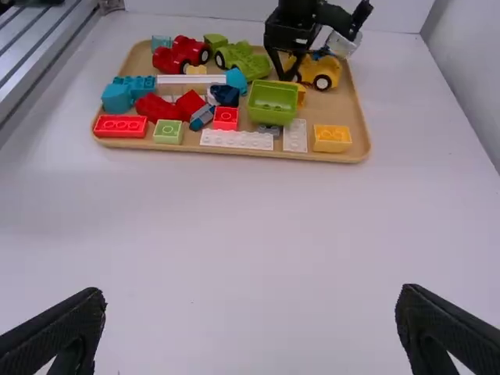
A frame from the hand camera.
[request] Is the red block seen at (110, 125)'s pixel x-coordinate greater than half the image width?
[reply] no
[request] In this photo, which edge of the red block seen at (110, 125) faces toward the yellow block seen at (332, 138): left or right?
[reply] right
